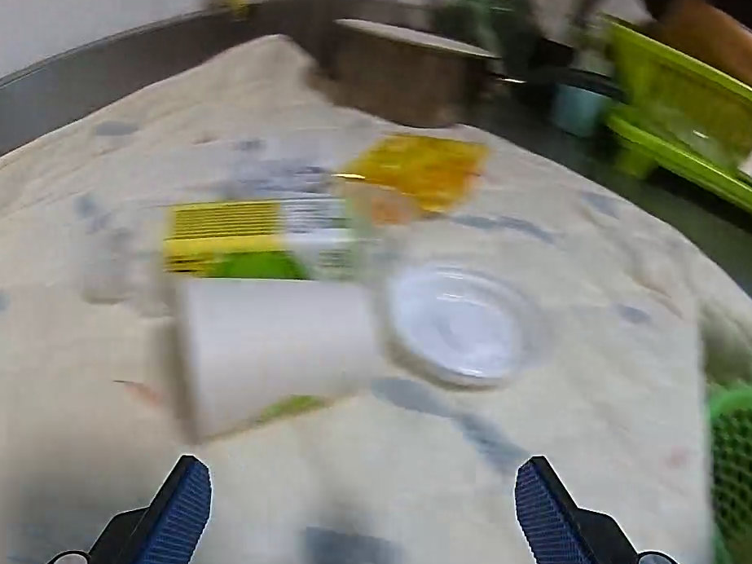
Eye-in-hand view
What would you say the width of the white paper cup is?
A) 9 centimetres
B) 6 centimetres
B)
